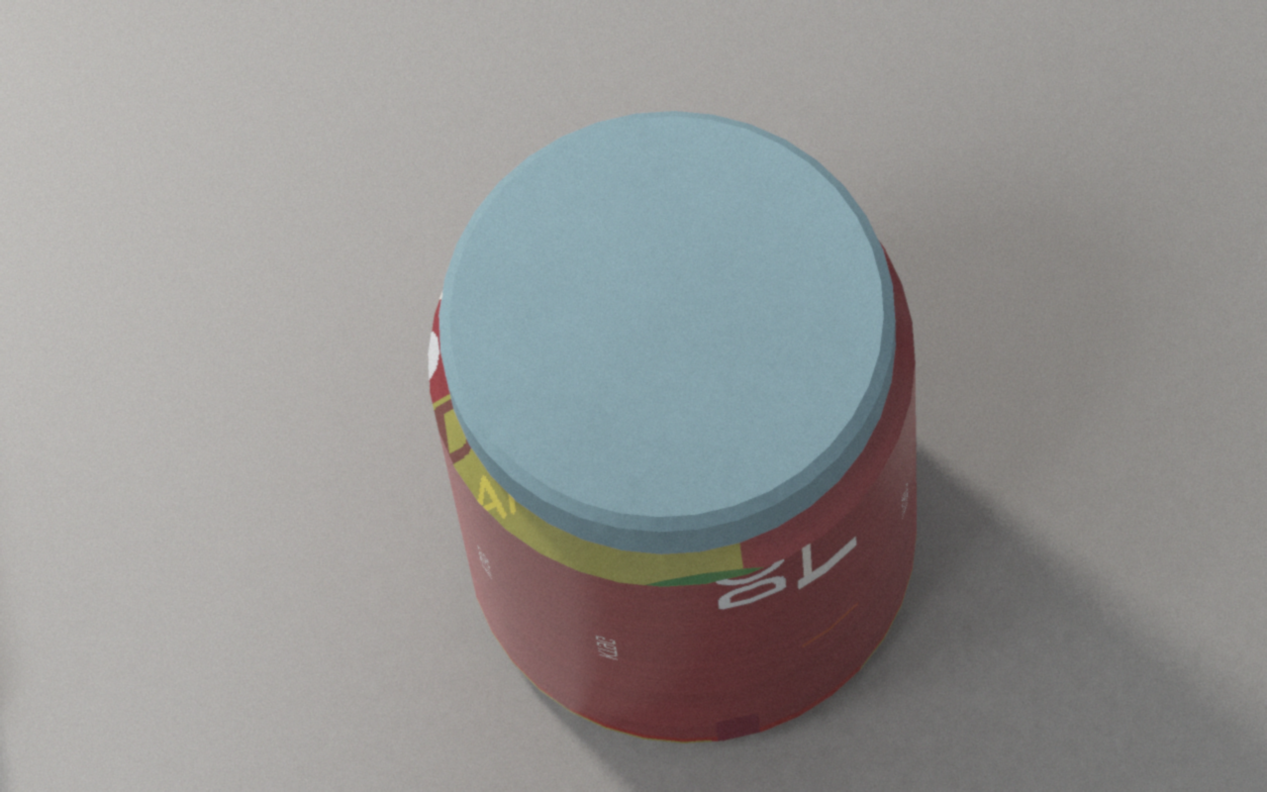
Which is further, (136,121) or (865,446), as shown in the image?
(136,121)

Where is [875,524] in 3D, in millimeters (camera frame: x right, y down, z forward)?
(43, 23, 974)

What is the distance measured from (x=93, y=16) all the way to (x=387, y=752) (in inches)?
6.69

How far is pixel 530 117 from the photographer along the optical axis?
108.7 centimetres

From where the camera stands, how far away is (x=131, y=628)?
105.0 cm

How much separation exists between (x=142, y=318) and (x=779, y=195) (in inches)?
6.82

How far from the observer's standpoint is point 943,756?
1.03m

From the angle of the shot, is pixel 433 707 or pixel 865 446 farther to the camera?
pixel 433 707

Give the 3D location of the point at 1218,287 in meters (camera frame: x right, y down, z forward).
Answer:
(0.115, -0.021, 1.065)

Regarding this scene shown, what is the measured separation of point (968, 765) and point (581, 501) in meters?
0.13

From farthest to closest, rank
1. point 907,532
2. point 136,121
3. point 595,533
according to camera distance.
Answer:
point 136,121 > point 907,532 > point 595,533

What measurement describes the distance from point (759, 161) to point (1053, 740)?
0.14m

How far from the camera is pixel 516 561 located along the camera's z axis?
968 mm

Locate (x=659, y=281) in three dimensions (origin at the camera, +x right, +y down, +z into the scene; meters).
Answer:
(0.005, -0.020, 0.949)

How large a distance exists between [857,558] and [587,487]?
0.07 m

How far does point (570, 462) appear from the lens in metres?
0.94

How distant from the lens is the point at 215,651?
1047mm

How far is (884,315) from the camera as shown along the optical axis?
37.19 inches

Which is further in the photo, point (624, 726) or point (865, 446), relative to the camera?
point (624, 726)

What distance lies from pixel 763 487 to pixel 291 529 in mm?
152

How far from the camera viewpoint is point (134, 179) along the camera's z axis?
108.6cm

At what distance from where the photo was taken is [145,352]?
1.07 meters

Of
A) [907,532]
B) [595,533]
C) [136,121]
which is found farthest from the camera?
[136,121]
